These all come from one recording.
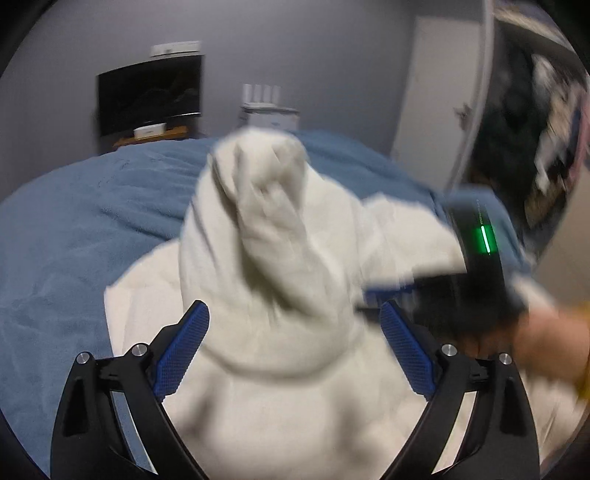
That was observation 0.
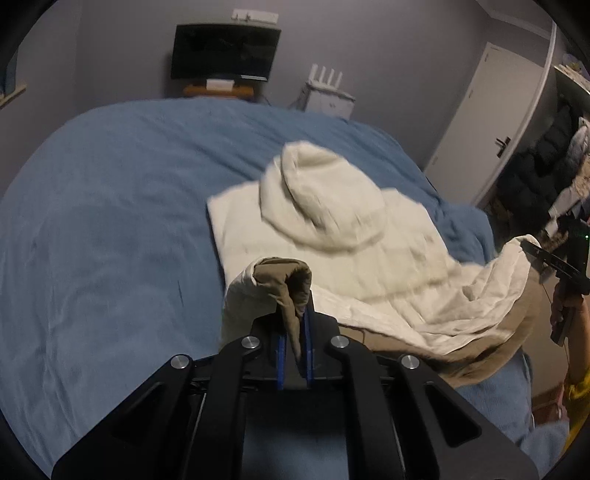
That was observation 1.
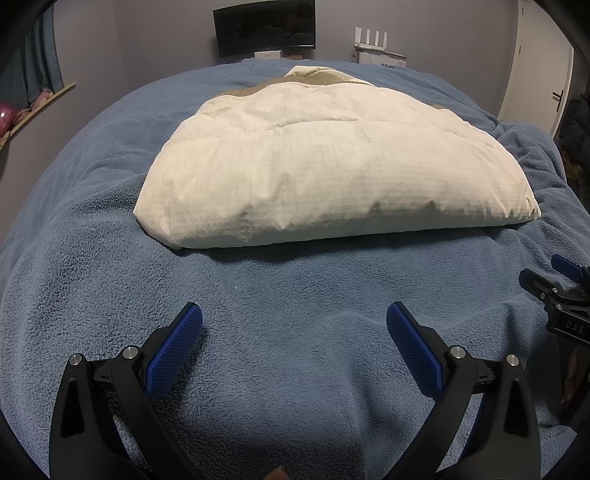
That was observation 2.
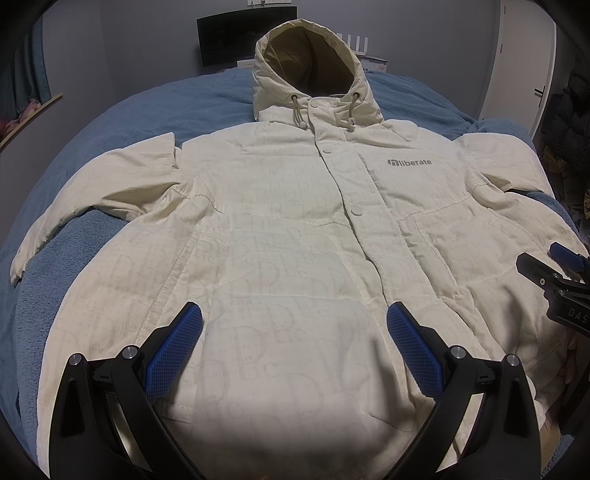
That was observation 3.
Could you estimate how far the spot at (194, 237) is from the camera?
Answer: about 15.6 centimetres
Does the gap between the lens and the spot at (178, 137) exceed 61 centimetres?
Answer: no
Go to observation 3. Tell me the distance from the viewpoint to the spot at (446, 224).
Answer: about 19.2 centimetres
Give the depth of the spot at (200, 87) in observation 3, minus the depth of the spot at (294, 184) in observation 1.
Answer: 21.1 centimetres
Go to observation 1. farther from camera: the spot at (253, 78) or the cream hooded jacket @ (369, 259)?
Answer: the spot at (253, 78)
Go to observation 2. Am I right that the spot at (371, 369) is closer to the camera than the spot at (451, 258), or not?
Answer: yes
